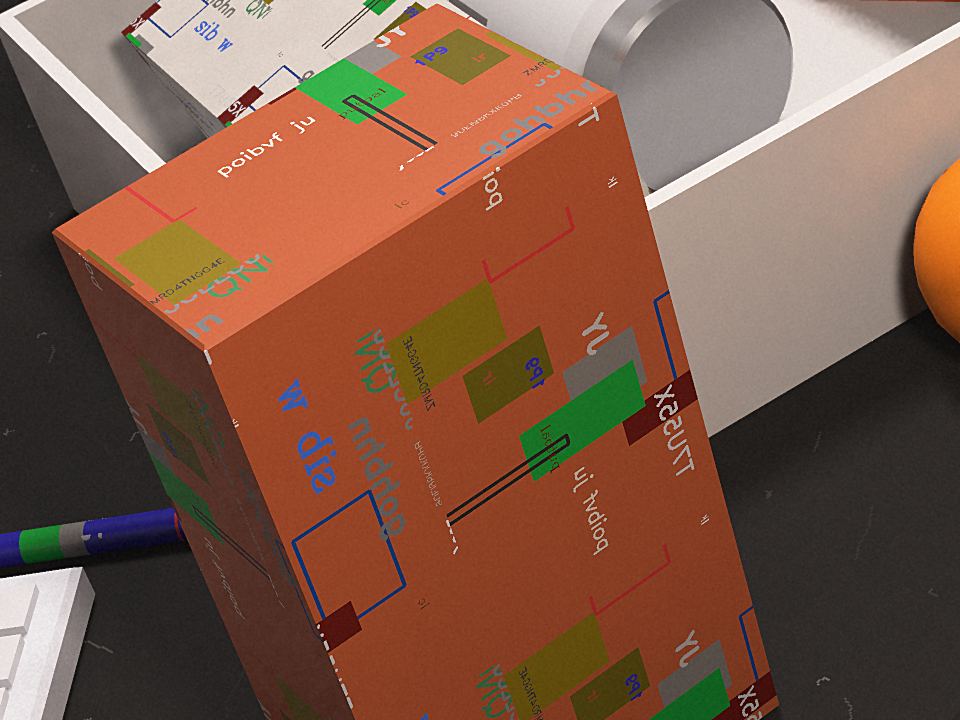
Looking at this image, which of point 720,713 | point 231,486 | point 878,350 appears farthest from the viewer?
point 878,350

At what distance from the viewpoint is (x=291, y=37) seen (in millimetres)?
740

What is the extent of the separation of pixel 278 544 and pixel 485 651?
0.202 feet

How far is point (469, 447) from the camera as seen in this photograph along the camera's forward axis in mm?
503

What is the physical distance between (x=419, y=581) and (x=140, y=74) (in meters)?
0.366

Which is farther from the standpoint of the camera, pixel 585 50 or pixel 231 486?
pixel 585 50

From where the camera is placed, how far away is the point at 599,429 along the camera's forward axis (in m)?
0.521

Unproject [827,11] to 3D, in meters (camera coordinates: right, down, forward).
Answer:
(0.112, -0.112, 0.818)

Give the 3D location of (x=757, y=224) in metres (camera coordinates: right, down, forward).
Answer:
(0.071, -0.035, 0.648)

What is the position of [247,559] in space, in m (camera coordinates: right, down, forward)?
(-0.047, 0.041, 0.516)

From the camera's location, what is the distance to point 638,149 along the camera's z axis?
0.729m

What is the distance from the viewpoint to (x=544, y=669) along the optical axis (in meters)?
0.540

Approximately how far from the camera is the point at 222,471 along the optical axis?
0.493m

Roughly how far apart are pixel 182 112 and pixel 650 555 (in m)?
0.354

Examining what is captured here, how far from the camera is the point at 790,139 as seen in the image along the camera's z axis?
0.641 m

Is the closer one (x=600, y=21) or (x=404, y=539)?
(x=404, y=539)

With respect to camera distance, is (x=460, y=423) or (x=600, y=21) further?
(x=600, y=21)

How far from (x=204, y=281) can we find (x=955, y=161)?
0.269 metres

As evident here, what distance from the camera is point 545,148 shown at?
1.588ft

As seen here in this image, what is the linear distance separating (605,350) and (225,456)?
0.269 ft

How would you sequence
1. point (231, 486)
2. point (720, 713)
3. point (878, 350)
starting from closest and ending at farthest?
1. point (231, 486)
2. point (720, 713)
3. point (878, 350)

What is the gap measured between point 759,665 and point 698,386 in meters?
0.104

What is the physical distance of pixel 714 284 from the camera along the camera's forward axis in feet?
2.132
